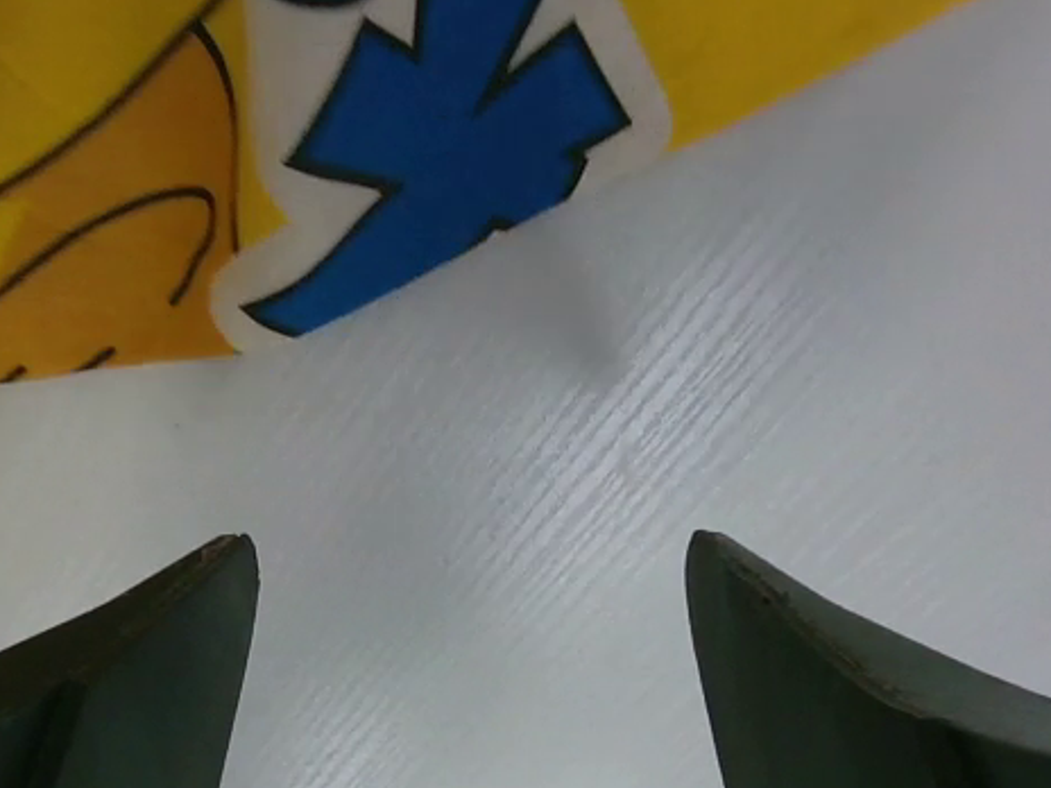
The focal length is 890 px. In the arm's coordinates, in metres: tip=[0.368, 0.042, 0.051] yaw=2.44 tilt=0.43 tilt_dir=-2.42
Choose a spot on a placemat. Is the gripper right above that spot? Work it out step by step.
Placemat: pixel (23, 170)
Going straight down, the gripper lands at: (457, 460)
Gap right in the image: about -0.074 m
Gap up in the image: about 0.059 m
Image right, in the arm's axes = (cos(yaw), sin(yaw)) = (cos(2.44), sin(2.44)) = (-0.764, 0.645)
Image up, in the arm's axes = (-sin(yaw), cos(yaw)) = (-0.645, -0.764)
Move = gap right * image right + gap up * image up = -0.074 * (-0.764, 0.645) + 0.059 * (-0.645, -0.764) = (0.018, -0.093) m
Target = tip + move = (0.368, 0.042) + (0.018, -0.093) = (0.386, -0.051) m
Length of the move = sqrt(0.018^2 + (-0.093)^2) = 0.095 m
Lined up (within 0.02 m)? 0.095 >= 0.02, so no
